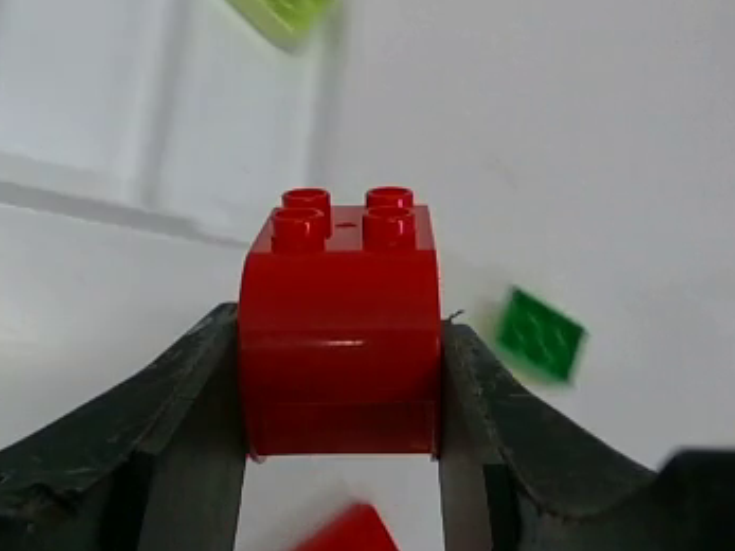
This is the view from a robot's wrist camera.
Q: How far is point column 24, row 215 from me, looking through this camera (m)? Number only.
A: 0.351
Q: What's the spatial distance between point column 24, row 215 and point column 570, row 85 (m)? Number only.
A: 0.312
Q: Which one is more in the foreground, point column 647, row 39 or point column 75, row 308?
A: point column 75, row 308
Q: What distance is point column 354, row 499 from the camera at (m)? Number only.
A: 0.396
